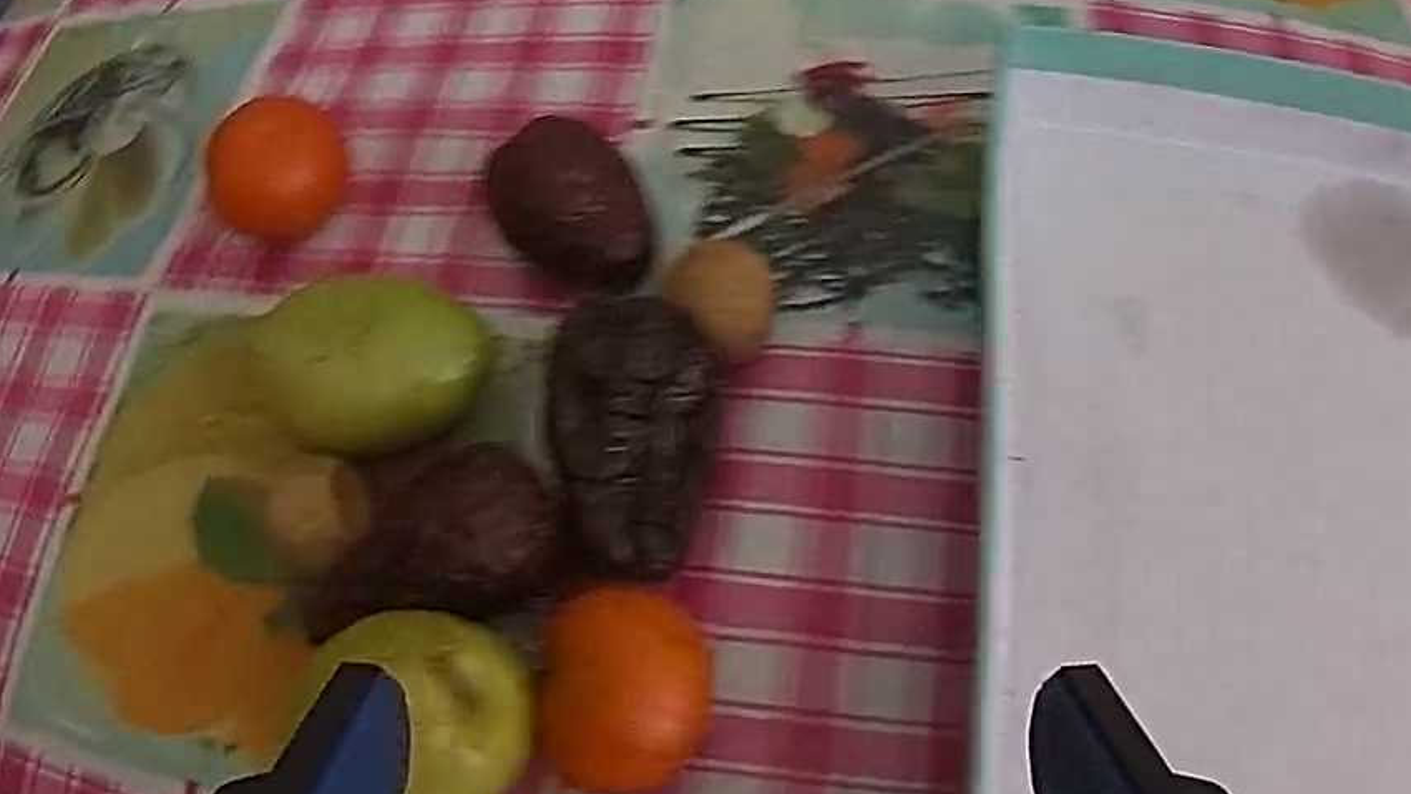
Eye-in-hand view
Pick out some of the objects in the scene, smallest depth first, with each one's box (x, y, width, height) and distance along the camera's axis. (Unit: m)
1. orange fruit: [536, 583, 176, 211]; 0.156 m
2. orange fruit: [204, 95, 146, 148]; 0.225 m

